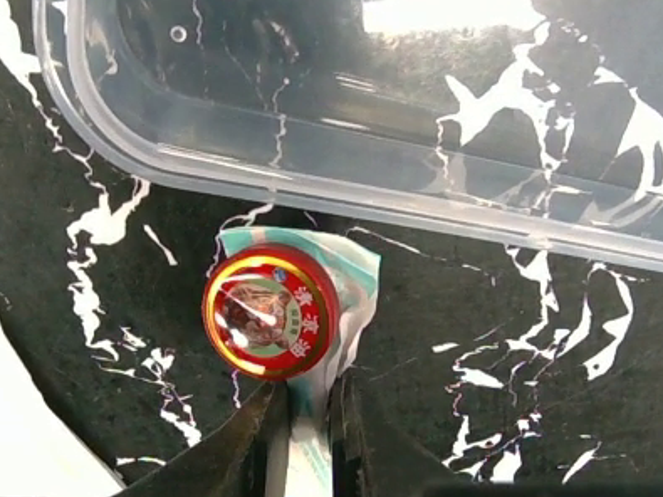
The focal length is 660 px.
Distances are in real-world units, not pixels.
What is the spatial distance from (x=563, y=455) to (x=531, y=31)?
13.0 cm

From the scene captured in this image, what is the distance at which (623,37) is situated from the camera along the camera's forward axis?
0.127 metres

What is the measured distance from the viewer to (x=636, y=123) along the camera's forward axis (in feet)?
0.447

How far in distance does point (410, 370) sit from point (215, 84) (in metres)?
0.087

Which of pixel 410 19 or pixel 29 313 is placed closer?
pixel 410 19

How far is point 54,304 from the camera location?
0.495ft

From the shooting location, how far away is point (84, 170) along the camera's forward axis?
5.27 inches

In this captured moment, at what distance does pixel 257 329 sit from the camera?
0.399 feet

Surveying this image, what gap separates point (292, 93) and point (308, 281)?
3.7 centimetres

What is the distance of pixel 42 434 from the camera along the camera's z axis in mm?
162

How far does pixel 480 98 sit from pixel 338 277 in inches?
1.76

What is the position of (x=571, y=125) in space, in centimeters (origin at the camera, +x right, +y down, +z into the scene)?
(4.9, -2.5, 13.6)

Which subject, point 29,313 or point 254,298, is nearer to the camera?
point 254,298

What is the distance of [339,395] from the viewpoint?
123 millimetres

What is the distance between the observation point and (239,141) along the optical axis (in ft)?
0.429

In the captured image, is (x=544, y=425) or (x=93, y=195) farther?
(x=544, y=425)

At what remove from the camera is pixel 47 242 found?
0.142 m

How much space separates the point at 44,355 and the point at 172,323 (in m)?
0.033

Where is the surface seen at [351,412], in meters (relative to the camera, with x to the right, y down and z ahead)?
(0.004, 0.029, 0.114)

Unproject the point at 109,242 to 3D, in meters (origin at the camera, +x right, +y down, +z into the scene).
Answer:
(-0.047, -0.001, 0.143)

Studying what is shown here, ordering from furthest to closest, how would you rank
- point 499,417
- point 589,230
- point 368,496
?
1. point 499,417
2. point 589,230
3. point 368,496

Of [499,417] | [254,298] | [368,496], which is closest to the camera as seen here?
[368,496]
